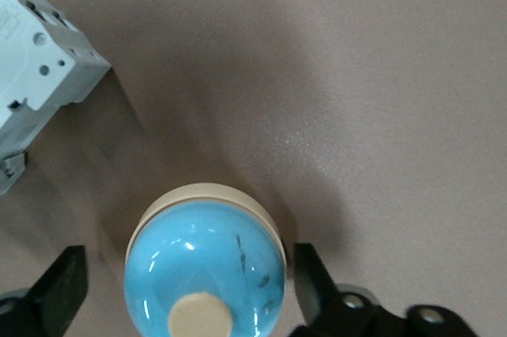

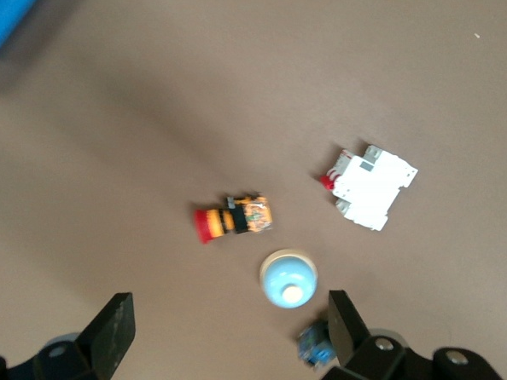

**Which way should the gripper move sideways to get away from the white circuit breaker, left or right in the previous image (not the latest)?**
right

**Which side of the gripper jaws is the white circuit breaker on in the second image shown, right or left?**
right

